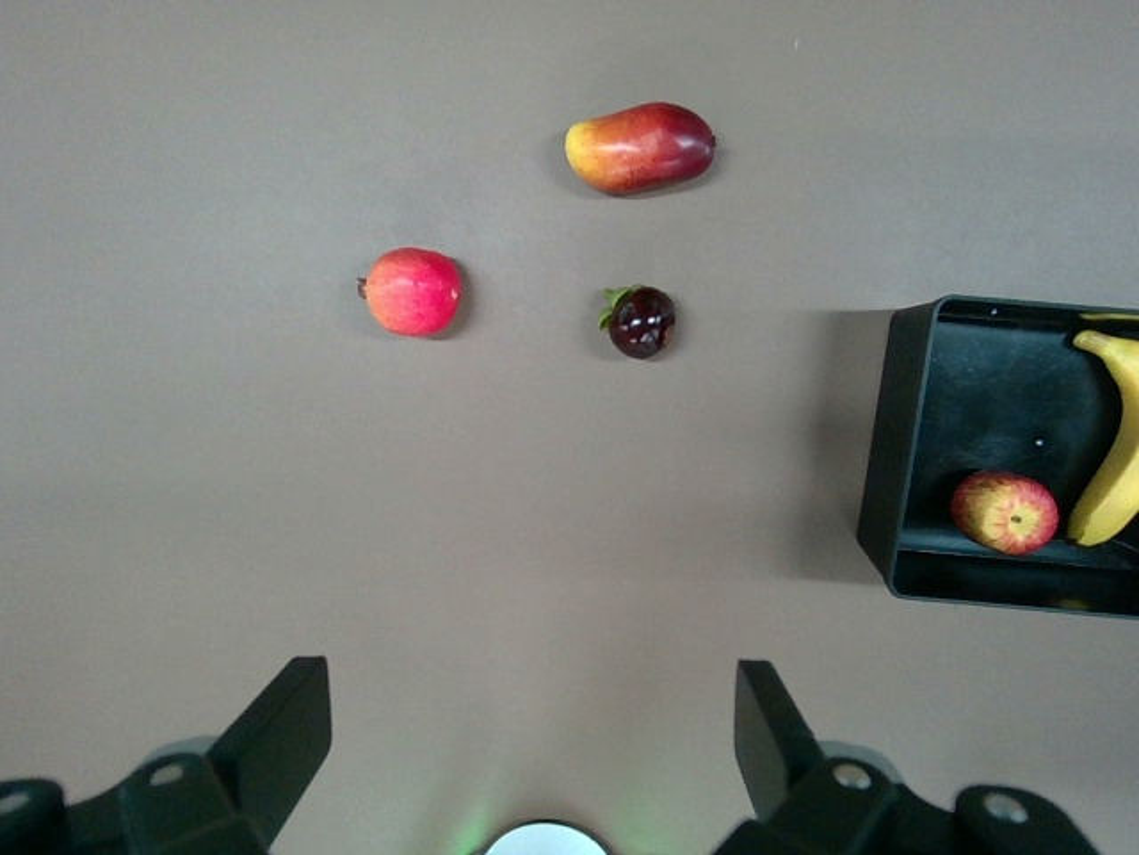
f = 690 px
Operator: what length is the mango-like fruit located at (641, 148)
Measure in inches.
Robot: Around 4.5 in, longest side.
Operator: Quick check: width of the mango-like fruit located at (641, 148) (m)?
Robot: Best guess: 0.066 m.
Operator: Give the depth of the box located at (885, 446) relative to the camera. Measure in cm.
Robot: 59.7 cm or so.
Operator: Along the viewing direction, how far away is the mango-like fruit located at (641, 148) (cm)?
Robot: About 55.0 cm.
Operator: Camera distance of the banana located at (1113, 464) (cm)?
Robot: I'd say 60.6 cm.
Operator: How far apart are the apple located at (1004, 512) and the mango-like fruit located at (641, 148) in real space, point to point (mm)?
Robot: About 426 mm, straight-line.
